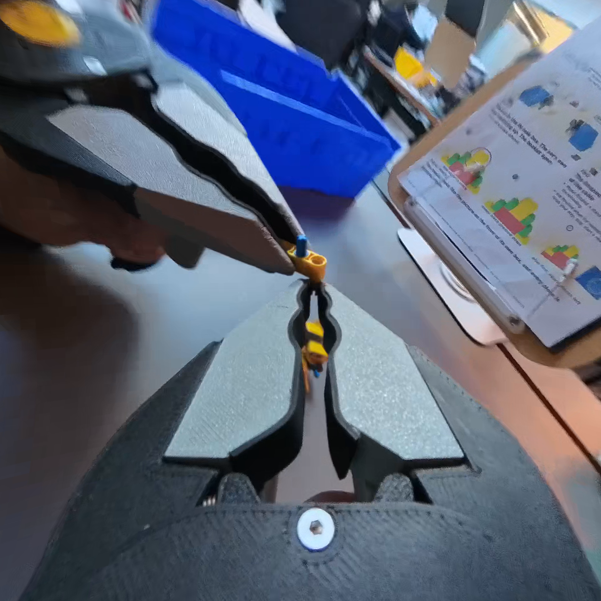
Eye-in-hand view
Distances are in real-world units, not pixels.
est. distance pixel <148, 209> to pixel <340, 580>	12.5 cm.
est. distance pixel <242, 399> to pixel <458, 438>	5.1 cm.
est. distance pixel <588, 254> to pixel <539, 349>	11.8 cm.
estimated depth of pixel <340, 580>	4.2 cm.
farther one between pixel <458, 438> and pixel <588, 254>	Pixel <588, 254>.
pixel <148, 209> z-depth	12.1 cm.
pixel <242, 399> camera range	7.7 cm.
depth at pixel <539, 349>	33.5 cm.
